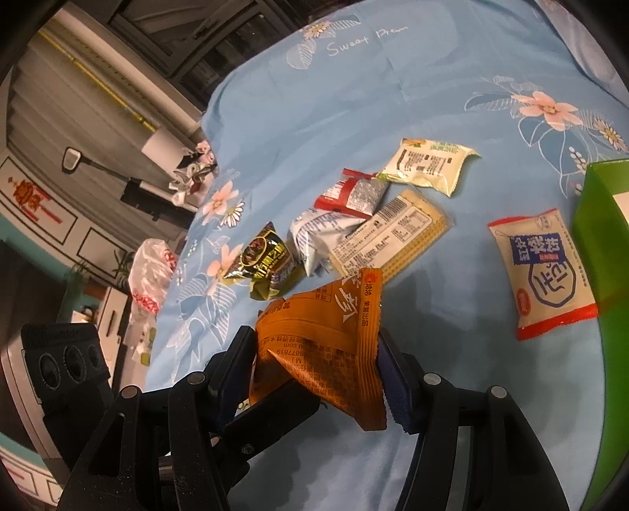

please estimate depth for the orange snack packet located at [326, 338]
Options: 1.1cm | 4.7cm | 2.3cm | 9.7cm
9.7cm
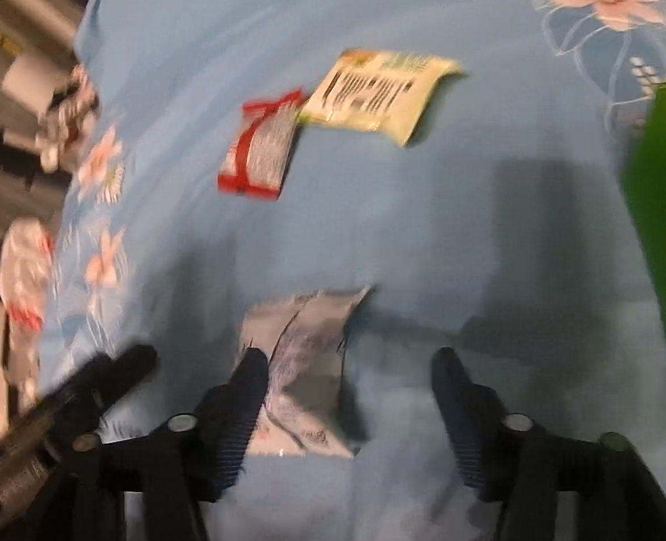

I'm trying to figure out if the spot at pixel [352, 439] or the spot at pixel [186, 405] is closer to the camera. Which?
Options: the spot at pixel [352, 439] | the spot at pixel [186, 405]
the spot at pixel [352, 439]
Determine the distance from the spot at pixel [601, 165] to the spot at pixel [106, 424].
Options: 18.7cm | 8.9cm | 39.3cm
39.3cm
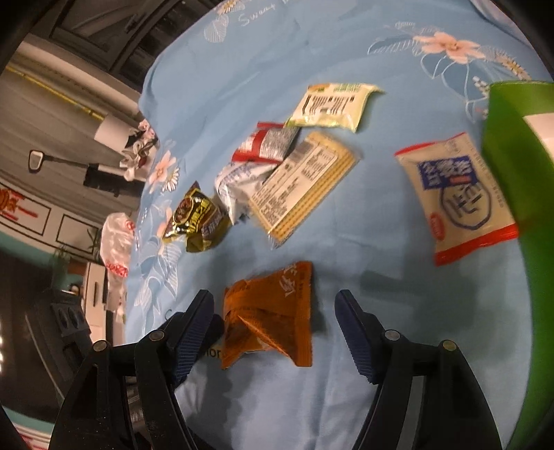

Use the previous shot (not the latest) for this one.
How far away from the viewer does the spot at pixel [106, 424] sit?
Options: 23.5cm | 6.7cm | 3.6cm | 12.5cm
23.5cm
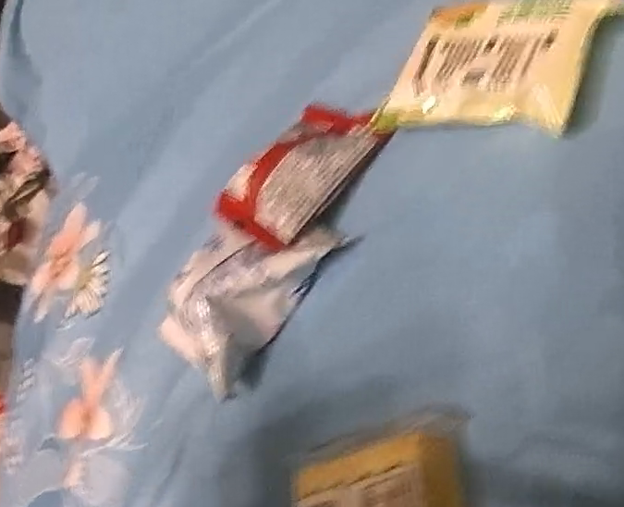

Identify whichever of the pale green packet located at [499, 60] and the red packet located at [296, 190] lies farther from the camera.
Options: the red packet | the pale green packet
the red packet
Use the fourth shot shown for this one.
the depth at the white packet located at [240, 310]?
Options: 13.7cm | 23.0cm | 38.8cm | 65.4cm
23.0cm
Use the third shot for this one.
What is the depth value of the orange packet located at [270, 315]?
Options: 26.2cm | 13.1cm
13.1cm
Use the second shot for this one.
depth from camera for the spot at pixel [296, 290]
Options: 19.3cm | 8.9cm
19.3cm
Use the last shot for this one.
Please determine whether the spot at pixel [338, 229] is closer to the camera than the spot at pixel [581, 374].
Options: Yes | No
No
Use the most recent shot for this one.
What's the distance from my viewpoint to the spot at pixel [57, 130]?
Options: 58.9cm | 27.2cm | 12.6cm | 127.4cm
58.9cm
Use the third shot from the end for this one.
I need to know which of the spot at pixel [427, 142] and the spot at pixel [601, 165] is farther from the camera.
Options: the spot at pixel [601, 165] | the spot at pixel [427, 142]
the spot at pixel [427, 142]
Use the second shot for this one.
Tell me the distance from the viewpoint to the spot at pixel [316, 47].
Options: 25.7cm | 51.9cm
25.7cm
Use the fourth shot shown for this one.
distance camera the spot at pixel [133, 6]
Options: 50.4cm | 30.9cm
50.4cm
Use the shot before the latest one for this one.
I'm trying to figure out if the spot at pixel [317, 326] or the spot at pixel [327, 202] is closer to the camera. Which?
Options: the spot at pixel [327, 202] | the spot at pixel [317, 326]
the spot at pixel [317, 326]
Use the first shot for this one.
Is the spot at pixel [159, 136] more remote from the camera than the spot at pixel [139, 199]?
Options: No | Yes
No
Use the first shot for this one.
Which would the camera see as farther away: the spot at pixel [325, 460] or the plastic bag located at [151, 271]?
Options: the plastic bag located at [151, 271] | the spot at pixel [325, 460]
the plastic bag located at [151, 271]
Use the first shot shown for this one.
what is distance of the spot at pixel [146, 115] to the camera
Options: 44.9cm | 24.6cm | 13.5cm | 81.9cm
81.9cm
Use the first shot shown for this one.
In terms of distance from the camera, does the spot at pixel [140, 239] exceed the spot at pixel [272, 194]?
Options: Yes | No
Yes
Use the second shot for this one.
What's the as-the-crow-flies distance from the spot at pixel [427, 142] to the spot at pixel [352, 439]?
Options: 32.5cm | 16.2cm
16.2cm
